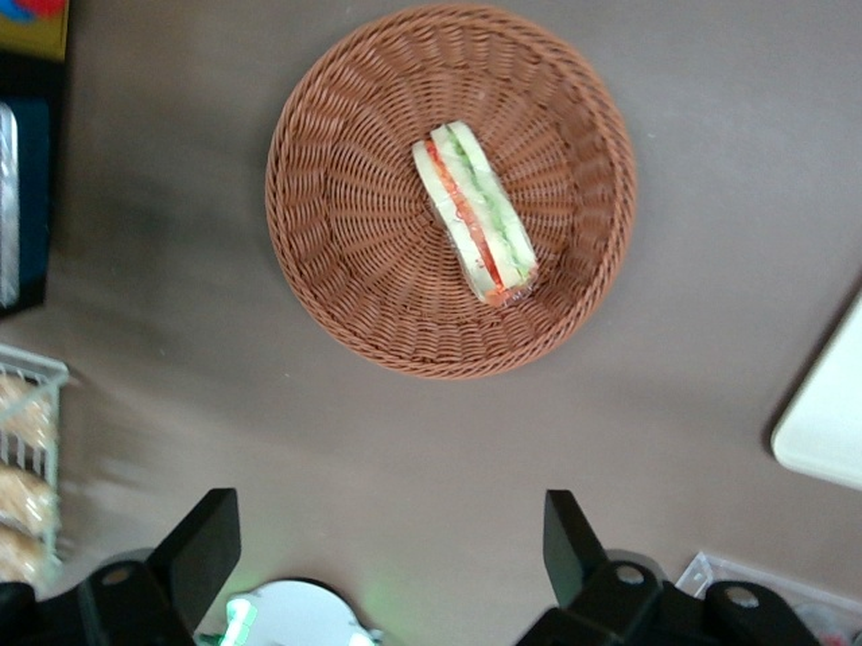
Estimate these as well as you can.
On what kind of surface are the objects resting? The objects are resting on a smooth, plain grey surface.
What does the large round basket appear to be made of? Woven wicker
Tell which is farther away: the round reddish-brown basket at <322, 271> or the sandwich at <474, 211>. round reddish-brown basket
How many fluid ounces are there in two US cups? There are 16 US fluid ounces in two US cups.
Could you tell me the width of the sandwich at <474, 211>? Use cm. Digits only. 4.8
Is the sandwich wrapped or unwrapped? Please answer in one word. Wrapped
